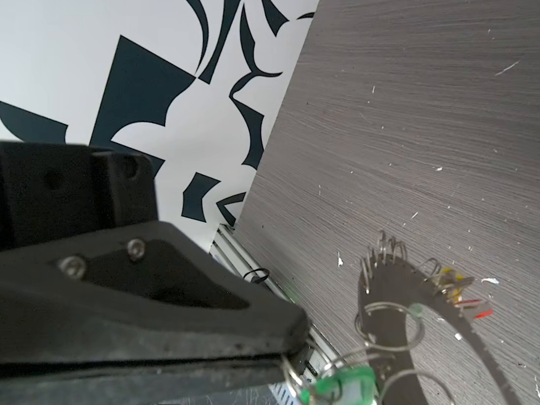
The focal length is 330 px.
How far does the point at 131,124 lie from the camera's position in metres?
0.662

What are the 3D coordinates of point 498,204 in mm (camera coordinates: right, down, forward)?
(232, 2, 311)

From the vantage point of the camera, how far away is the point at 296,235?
56.7cm

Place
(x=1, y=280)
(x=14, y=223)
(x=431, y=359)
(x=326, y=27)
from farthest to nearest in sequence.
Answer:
(x=326, y=27)
(x=431, y=359)
(x=14, y=223)
(x=1, y=280)

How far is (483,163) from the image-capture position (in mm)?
334

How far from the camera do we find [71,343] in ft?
0.265

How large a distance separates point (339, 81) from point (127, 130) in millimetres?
392

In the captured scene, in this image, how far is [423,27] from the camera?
1.480 ft

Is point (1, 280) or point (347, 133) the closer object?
point (1, 280)

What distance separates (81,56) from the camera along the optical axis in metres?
0.601

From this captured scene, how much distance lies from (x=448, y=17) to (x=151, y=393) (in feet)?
1.654

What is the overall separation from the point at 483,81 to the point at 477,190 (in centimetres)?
12.0

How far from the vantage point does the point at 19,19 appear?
0.555 meters

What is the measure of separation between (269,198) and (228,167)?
0.156m

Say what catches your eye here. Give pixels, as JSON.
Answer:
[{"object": "green plastic tag", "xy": [347, 388]}]

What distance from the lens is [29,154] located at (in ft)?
0.375

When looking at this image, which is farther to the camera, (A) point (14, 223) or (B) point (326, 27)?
(B) point (326, 27)

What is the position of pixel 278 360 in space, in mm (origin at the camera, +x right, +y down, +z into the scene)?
(2, 35, 76)
